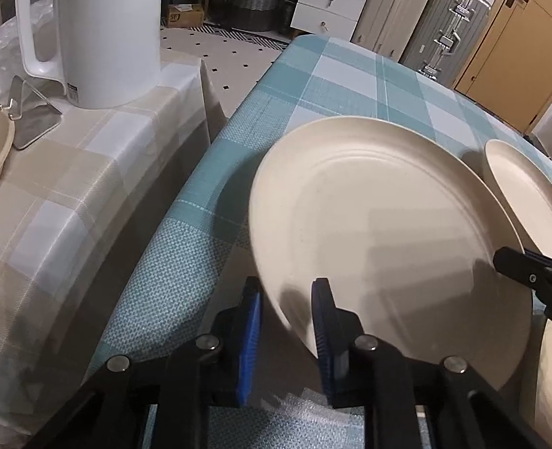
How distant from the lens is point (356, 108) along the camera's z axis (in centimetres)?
25.6

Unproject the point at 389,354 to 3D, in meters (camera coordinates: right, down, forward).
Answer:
(0.030, 0.035, 0.069)

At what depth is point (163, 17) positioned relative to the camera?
1339 mm

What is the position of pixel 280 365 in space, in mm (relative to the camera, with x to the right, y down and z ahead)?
(2, 61, 116)

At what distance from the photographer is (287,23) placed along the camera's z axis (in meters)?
1.420

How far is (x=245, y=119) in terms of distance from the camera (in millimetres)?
206

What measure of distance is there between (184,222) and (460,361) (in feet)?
0.438

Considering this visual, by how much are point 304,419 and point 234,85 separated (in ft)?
3.783

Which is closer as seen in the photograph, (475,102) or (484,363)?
(484,363)

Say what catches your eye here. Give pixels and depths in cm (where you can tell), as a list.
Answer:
- metal stand [33,115]
- beige checked side table [69,196]: 22.5 cm
- white electric kettle [103,19]: 21.8 cm
- wooden door [534,19]

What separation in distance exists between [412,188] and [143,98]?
32.9 cm

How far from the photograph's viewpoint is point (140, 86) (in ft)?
1.040

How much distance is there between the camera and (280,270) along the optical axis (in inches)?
5.33

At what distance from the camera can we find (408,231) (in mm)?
172

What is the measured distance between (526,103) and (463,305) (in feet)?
8.751

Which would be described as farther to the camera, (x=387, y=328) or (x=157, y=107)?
(x=157, y=107)

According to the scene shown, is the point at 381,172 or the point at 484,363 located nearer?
the point at 484,363

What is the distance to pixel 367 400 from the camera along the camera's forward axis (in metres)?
0.062
